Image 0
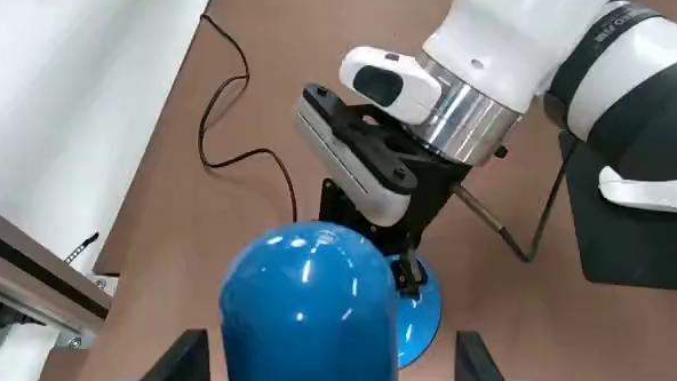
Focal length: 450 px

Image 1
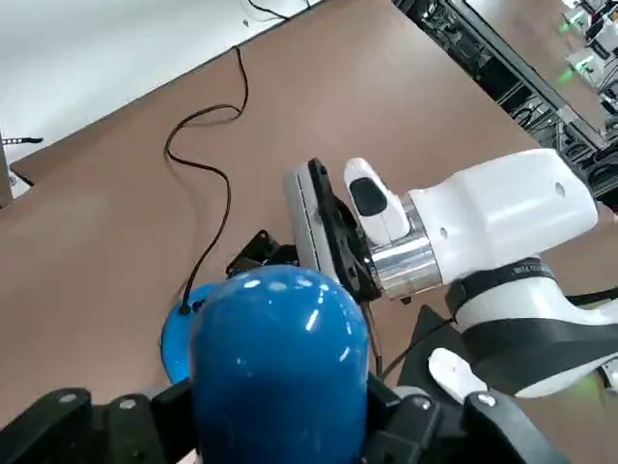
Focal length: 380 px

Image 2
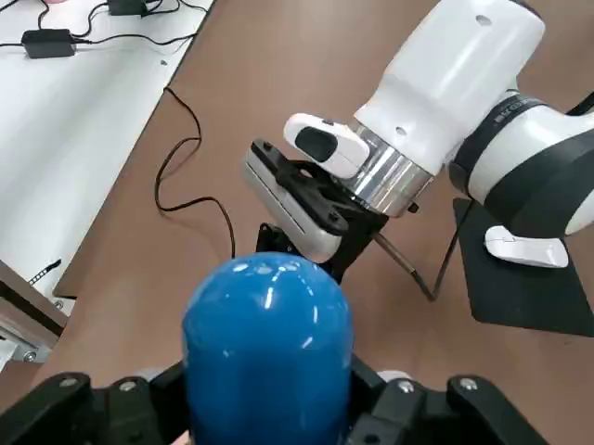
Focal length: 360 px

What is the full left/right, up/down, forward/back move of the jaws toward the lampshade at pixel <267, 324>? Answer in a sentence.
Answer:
The hand-frame displacement from the fingertips to the lampshade at pixel <267, 324> is 0.0 cm to the left, 2.8 cm up and 4.6 cm back.
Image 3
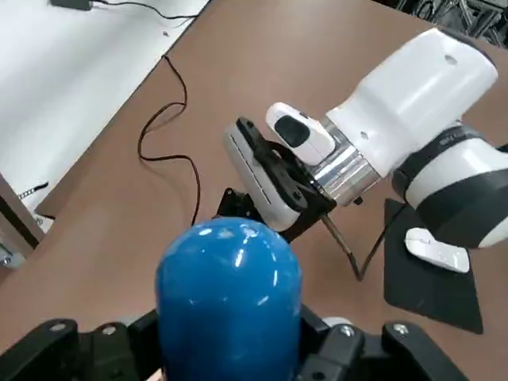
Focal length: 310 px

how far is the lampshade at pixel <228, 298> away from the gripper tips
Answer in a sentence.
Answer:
The Euclidean distance from the gripper fingertips to the lampshade at pixel <228, 298> is 5.6 cm.
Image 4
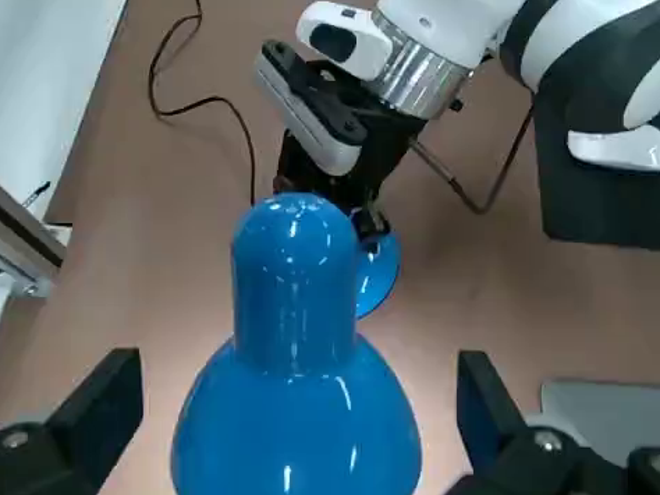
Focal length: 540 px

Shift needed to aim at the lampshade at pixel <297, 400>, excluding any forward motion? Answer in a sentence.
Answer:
Lining the jaws up with the lampshade at pixel <297, 400> requires a translation of 0.2 cm to the left and 1.7 cm down.
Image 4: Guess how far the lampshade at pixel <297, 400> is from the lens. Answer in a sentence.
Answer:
Judging by eye, the lampshade at pixel <297, 400> is 16.5 cm from the camera.
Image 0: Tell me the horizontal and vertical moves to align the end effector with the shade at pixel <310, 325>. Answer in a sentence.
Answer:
To line the gripper up with the shade at pixel <310, 325>, it should move 0.4 cm to the left and 1.9 cm up.
